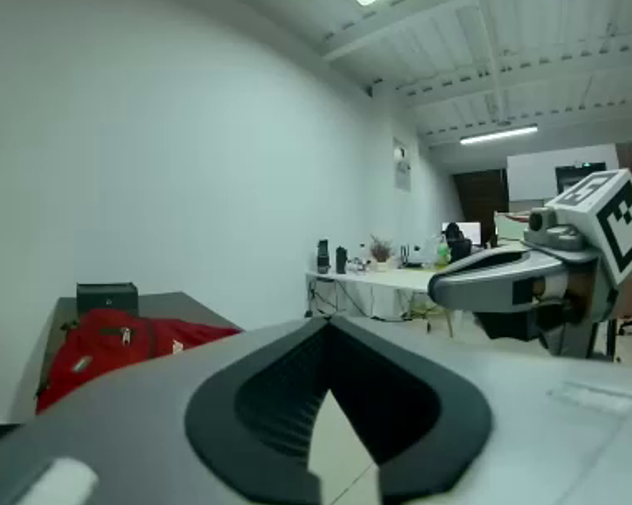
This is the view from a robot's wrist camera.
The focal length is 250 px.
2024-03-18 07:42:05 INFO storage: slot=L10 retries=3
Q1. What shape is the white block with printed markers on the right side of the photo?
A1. A cube

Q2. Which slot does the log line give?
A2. L10

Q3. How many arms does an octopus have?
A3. Eight

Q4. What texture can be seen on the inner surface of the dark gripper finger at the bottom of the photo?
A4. Ridges

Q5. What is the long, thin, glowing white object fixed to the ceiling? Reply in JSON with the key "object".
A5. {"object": "ceiling light"}

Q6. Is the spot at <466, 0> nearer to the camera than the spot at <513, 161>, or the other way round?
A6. The spot at <466, 0>.

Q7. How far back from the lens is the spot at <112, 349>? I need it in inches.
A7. 15.9 inches.

